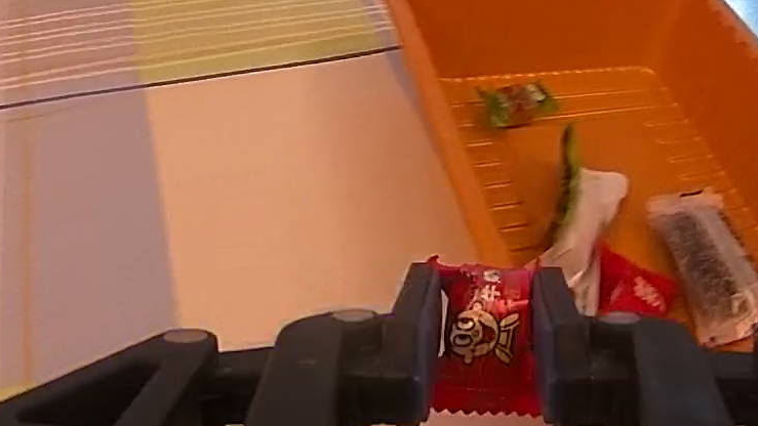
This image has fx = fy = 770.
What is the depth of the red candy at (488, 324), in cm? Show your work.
Actual size: about 2.7 cm
Edge pixels: (485, 412), (490, 267)
Size in pixels = sqrt((490 - 485)^2 + (412 - 267)^2) = 145 px
Depth = focal length * actual size / size in pixels = 770 * 2.7 / 145 = 14.3 cm
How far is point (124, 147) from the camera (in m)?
0.37
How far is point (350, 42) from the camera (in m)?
0.47
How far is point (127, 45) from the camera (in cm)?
42.9
